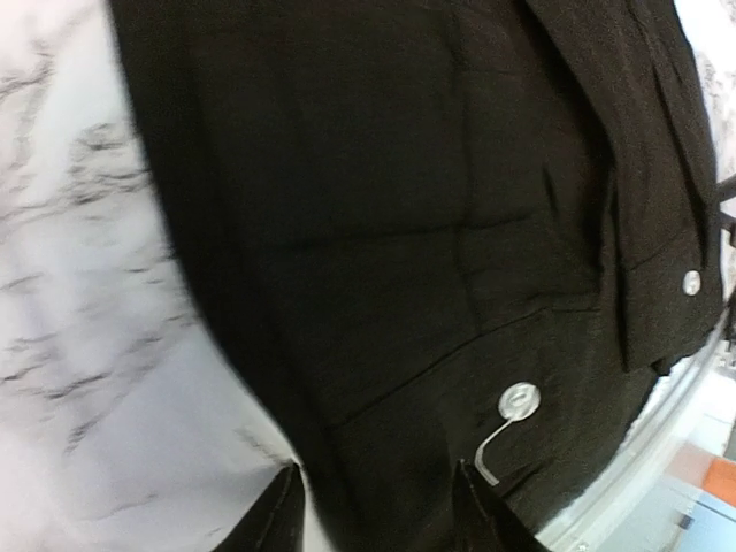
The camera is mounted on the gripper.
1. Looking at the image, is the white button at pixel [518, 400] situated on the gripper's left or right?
Right.
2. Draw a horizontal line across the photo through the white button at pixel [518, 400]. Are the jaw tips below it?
Yes.
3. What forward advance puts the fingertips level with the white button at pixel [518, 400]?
35 millimetres.
